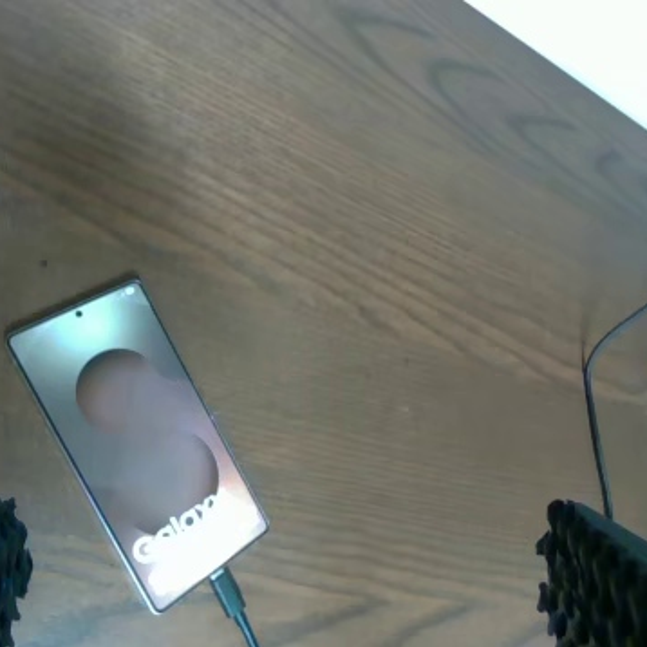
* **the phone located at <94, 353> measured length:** 6.2in
